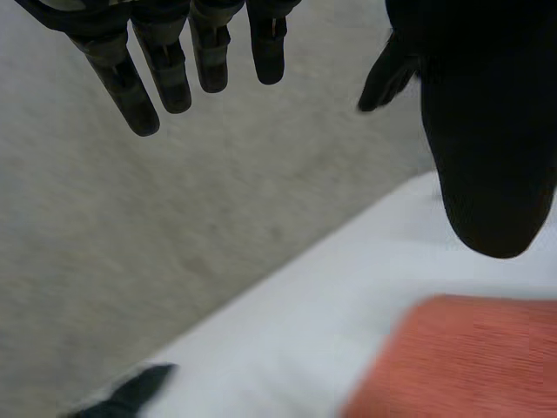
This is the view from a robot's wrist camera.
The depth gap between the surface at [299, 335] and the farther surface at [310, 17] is 381mm.
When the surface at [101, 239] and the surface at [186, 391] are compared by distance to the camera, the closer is the surface at [186, 391].
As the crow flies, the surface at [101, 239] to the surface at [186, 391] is 310mm.
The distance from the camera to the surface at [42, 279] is 557mm.
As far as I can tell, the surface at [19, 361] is 539mm from the camera.
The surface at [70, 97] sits 590mm from the camera.
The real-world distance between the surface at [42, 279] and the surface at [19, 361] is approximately 131mm.
